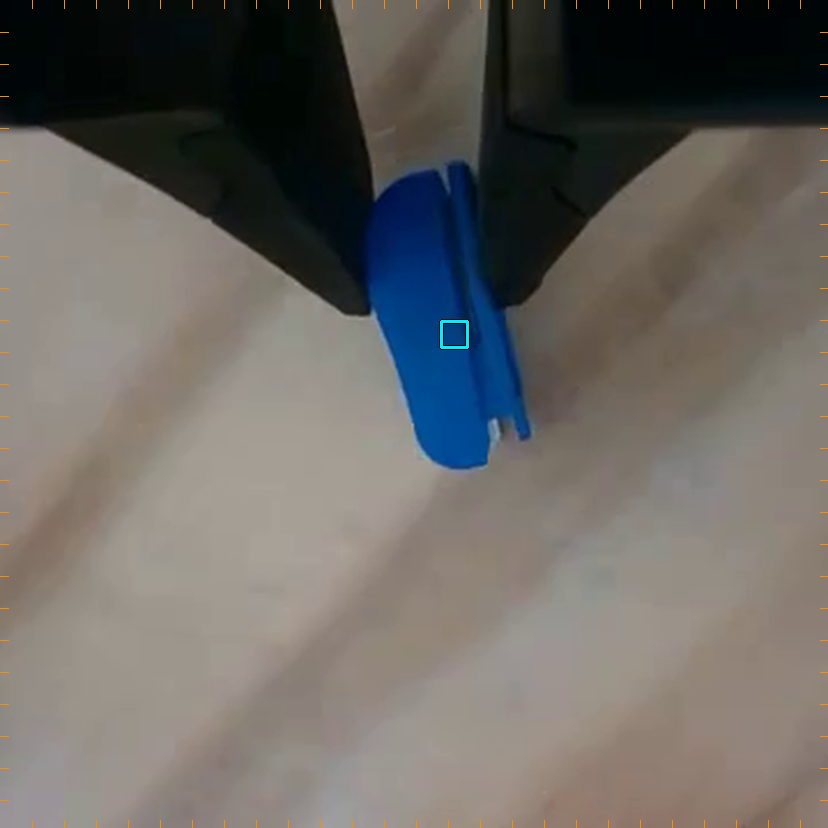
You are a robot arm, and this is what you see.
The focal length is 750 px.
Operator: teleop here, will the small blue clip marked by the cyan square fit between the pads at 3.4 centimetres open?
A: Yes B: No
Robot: A
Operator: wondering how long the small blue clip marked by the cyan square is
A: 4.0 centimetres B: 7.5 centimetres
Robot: A
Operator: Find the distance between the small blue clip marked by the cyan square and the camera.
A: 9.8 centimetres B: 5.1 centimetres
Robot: A
